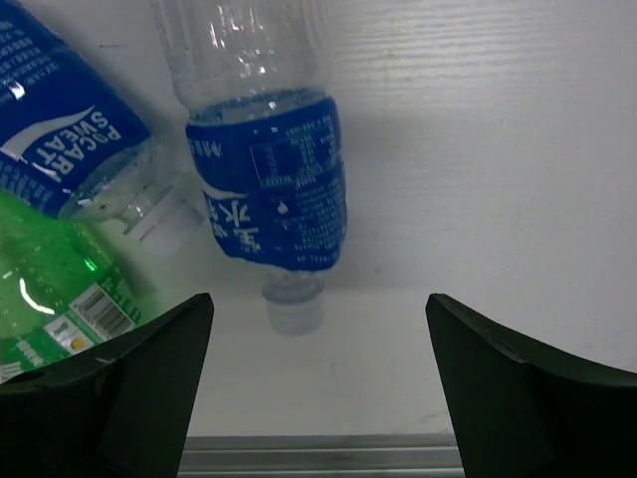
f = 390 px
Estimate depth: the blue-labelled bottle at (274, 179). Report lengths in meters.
about 0.150 m
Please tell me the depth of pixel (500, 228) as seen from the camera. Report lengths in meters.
about 0.225 m
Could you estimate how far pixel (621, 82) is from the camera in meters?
about 0.192 m
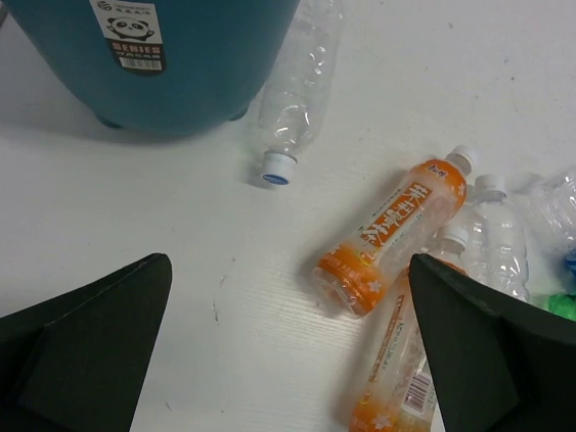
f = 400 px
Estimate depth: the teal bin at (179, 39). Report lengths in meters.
about 0.228 m
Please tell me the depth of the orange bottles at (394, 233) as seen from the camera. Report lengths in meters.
about 0.355 m
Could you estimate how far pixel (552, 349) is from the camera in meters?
about 0.062 m
